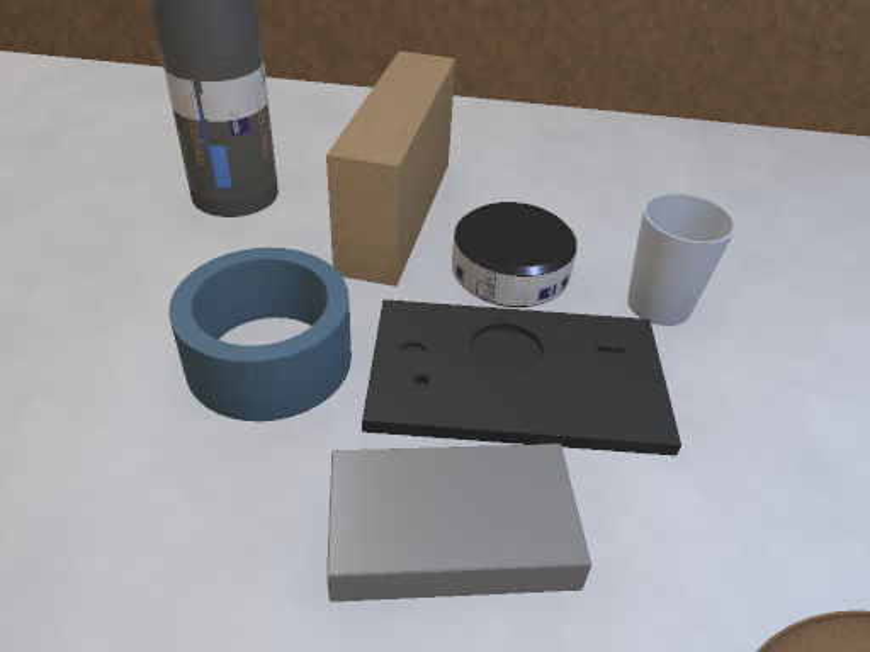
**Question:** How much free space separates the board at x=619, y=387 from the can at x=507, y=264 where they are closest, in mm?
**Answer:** 9

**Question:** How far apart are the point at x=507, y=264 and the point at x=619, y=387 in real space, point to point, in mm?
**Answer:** 107

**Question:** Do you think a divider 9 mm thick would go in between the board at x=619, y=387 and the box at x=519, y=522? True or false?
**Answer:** True.

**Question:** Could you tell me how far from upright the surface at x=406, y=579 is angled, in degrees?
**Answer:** 2

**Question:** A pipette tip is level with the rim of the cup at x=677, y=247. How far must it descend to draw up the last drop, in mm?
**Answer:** 71

